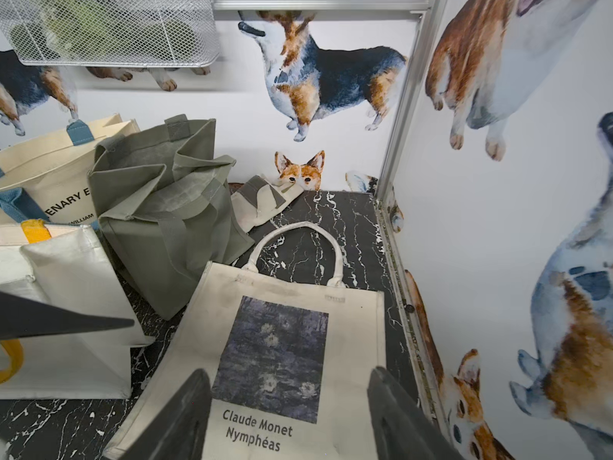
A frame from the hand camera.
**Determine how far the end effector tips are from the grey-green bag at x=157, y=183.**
approximately 15 in

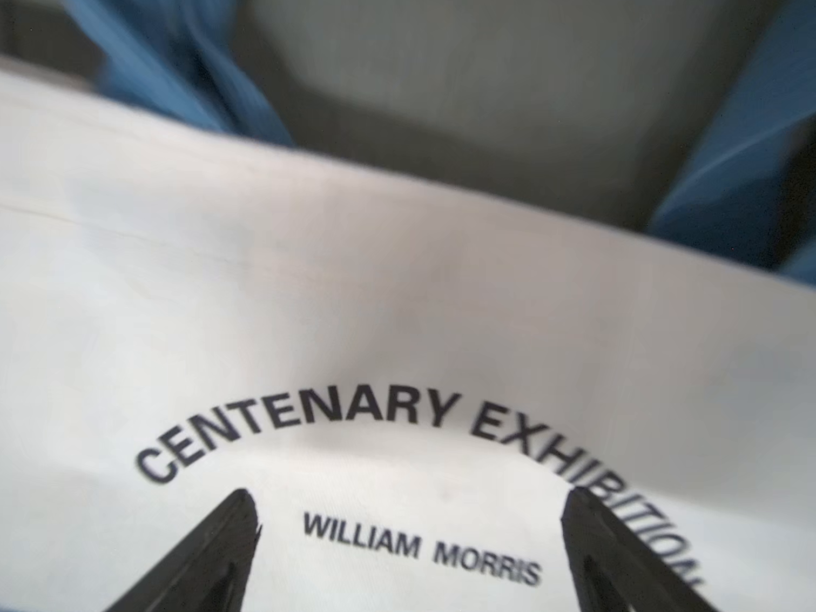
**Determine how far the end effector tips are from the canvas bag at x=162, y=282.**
approximately 3 in

